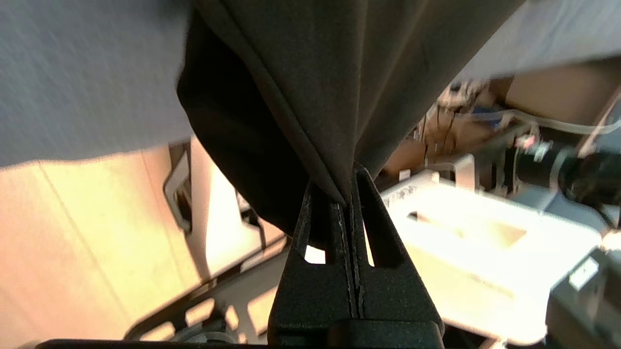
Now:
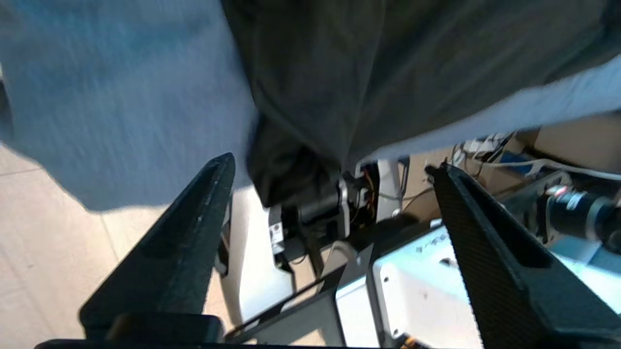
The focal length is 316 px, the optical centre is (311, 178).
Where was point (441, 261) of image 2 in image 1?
[409, 215]
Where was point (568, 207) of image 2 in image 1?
[535, 159]
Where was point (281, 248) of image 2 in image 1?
[246, 203]
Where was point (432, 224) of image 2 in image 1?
[400, 175]
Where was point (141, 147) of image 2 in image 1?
[22, 84]
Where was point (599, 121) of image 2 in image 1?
[570, 71]
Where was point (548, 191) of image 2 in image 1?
[517, 142]
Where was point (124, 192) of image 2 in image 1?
[15, 144]
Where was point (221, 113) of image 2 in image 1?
[129, 38]
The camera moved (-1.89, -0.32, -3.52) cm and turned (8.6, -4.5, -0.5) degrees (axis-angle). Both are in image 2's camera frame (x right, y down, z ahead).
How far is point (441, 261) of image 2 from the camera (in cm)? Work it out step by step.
Same point in image 1: (409, 215)
Lens distortion: small
With the camera's turn undone = (409, 215) rotated by (-8.6, 4.5, 0.5) degrees = (440, 267)
Parallax in y = 267 - 261 = 6 px, too small to triangulate
Estimated depth ≈ 43.0 cm
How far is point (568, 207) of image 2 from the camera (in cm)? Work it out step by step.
Same point in image 1: (535, 159)
Lens distortion: small
With the camera's turn undone = (535, 159) rotated by (-8.6, 4.5, 0.5) degrees = (575, 209)
Parallax in x = 575 - 568 = 7 px, too small to triangulate
Estimated depth ≈ 51.3 cm
